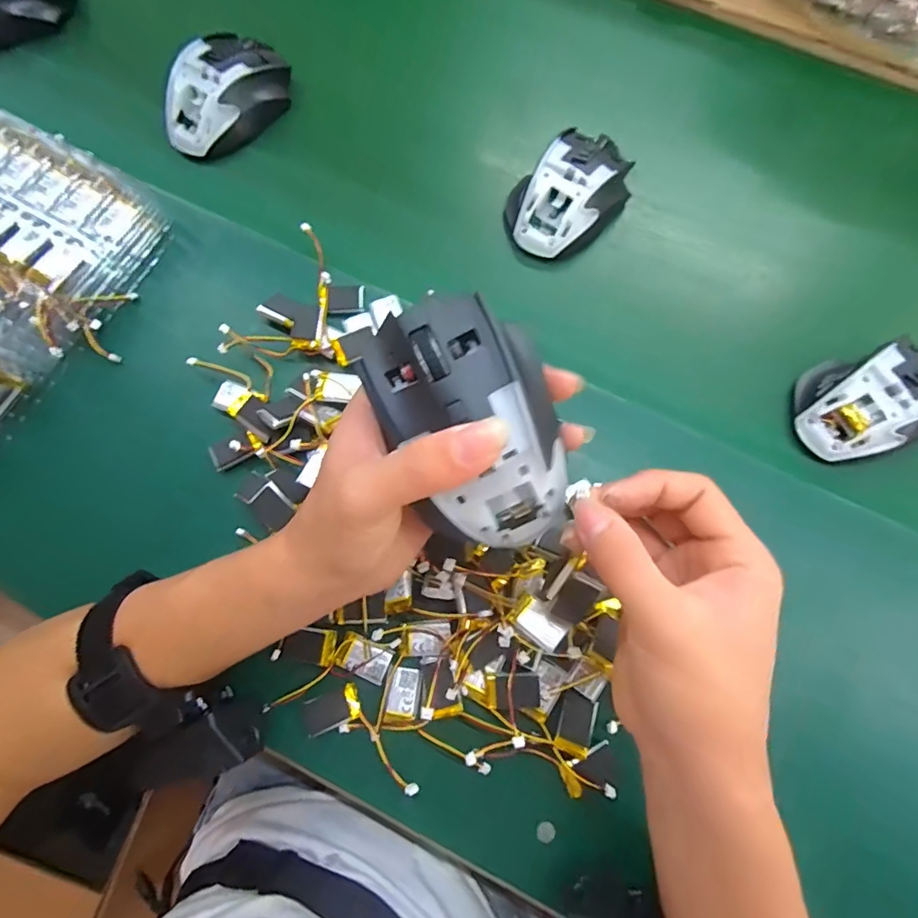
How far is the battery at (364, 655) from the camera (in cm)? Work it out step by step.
Endpoints: (338, 648), (388, 670)
Actual span ≈ 3.3 cm
Span in pixels = √((388 − 338)² + (670 − 648)²) = 55 px
Focal length ≈ 490 px
Depth = focal length × actual span ÷ span in pixels = 490 × 3.3 ÷ 55 = 29.4 cm
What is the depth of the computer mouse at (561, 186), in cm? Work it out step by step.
Endpoints: (613, 142), (522, 254)
Actual span ≈ 11.2 cm
Span in pixels = √((613 − 522)² + (254 − 142)²) = 144 px
Depth = focal length × actual span ÷ span in pixels = 490 × 11.2 ÷ 144 = 38.1 cm
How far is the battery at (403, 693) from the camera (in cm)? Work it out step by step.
Endpoints: (402, 666), (402, 721)
Actual span ≈ 3.2 cm
Span in pixels = 721 − 666 = 55 px
Depth = focal length × actual span ÷ span in pixels = 490 × 3.2 ÷ 55 = 28.5 cm
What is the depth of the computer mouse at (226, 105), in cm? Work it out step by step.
Endpoints: (226, 32), (226, 156)
Actual span ≈ 10.1 cm
Span in pixels = 156 − 32 = 124 px
Depth = focal length × actual span ÷ span in pixels = 490 × 10.1 ÷ 124 = 39.9 cm
